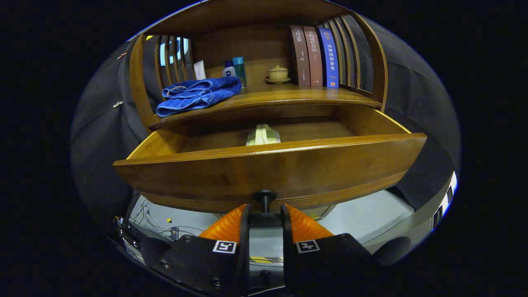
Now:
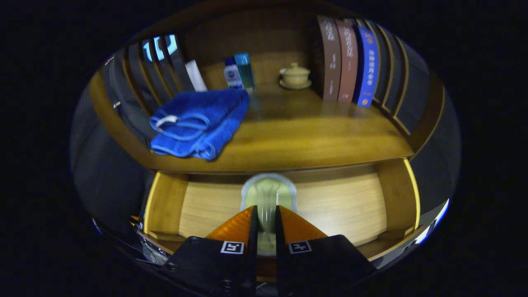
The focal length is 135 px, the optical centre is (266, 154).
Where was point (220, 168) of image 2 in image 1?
[214, 109]
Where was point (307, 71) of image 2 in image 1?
[286, 69]
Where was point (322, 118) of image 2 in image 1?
[297, 90]
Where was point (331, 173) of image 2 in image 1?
[315, 138]
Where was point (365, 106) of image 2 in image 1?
[334, 87]
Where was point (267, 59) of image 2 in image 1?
[256, 64]
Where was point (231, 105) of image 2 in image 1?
[228, 82]
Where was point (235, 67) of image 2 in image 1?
[232, 67]
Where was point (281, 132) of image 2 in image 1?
[265, 95]
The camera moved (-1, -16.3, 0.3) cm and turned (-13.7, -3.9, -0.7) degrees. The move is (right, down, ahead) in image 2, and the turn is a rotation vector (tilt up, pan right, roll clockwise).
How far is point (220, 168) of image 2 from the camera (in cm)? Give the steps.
In image 1: (214, 109)
Lens distortion: too large to triangulate
Depth by eye: about 19.1 cm
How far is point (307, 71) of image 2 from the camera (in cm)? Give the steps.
In image 1: (286, 69)
Lens distortion: too large to triangulate
Depth by eye: about 27.0 cm
